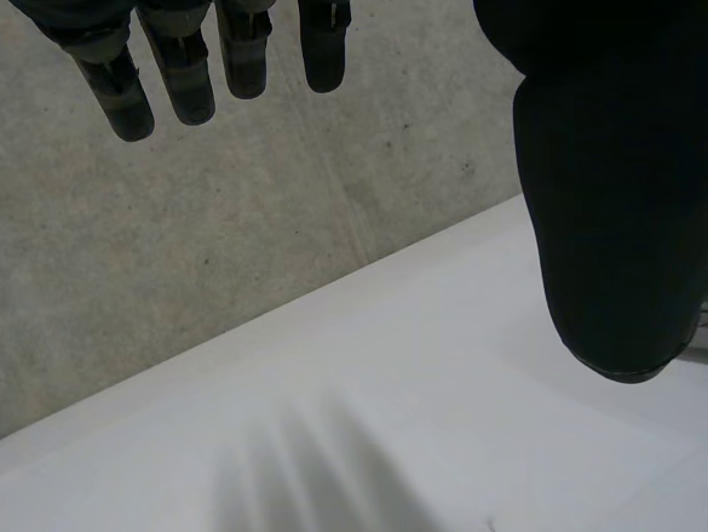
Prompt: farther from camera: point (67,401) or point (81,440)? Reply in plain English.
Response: Point (67,401) is further away.

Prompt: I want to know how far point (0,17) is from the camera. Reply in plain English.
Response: It's about 53.9 cm away.

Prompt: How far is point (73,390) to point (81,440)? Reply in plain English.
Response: That's roughly 13.7 cm.

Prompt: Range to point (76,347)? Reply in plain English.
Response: Point (76,347) sits about 59.4 cm away.

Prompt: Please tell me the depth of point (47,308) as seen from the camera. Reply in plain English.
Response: Approximately 58.0 cm.

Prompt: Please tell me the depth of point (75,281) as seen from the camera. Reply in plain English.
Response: It's roughly 58.7 cm from the lens.

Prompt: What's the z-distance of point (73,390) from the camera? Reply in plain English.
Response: About 59.6 cm.

